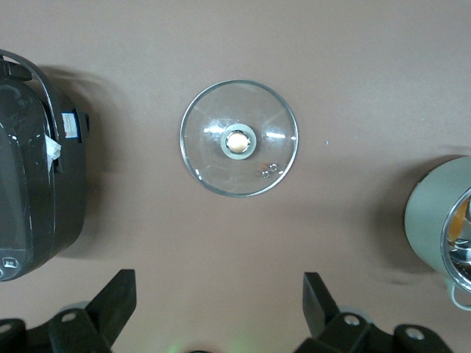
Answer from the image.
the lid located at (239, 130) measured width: 24.1 centimetres.
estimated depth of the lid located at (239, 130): 53.9 centimetres.
